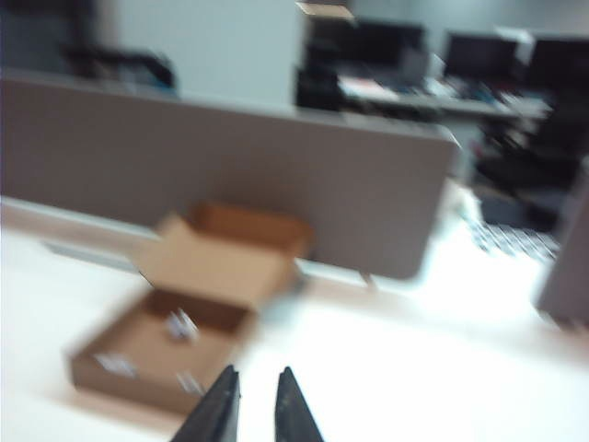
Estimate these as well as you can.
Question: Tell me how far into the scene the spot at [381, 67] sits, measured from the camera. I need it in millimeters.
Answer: Around 4138 millimeters.

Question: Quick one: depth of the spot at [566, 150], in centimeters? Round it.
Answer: Around 282 centimeters.

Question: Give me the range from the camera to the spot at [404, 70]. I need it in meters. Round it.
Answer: Around 4.16 meters.

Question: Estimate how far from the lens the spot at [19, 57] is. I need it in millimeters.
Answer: Around 2357 millimeters.

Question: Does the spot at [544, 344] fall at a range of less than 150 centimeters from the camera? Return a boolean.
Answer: True

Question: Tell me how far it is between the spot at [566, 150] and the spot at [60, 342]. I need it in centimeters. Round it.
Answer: Around 313 centimeters.

